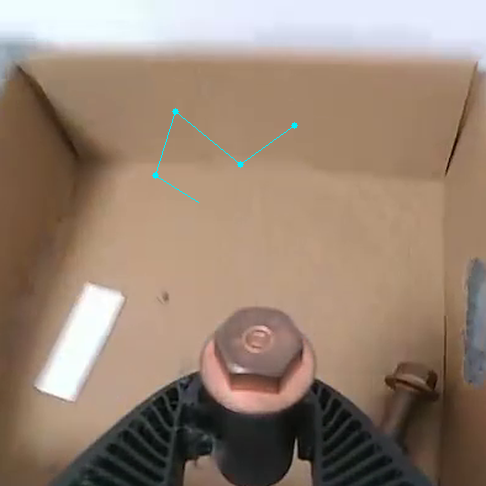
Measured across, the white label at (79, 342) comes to 0.020m.
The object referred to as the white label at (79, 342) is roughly 0.050m long.
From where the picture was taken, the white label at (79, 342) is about 0.240m away.
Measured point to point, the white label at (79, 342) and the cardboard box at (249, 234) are 0.088m apart.
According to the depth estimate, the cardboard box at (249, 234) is 0.258m from the camera.
